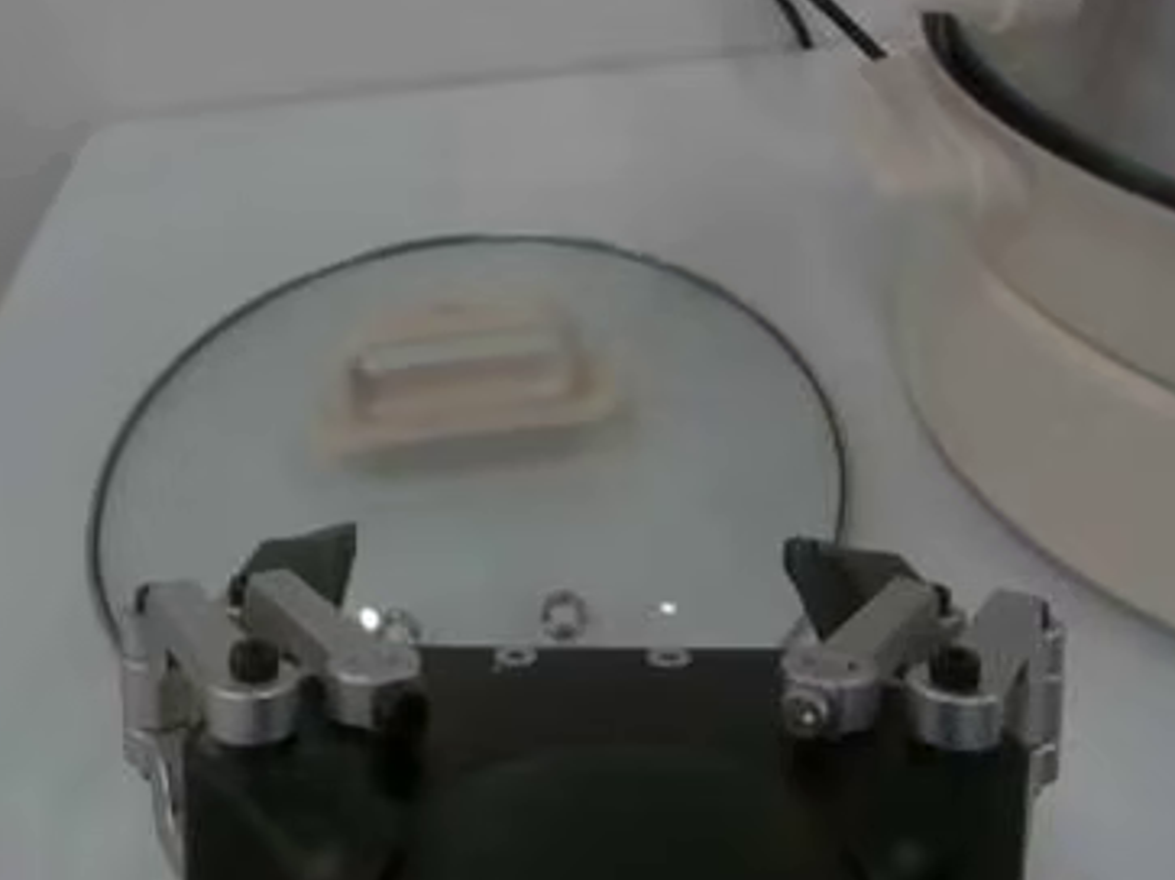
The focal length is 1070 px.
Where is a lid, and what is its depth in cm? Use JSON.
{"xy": [522, 399], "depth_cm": 37.2}
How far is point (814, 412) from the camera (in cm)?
40.2
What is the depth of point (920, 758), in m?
0.141
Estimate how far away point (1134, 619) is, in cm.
32.6
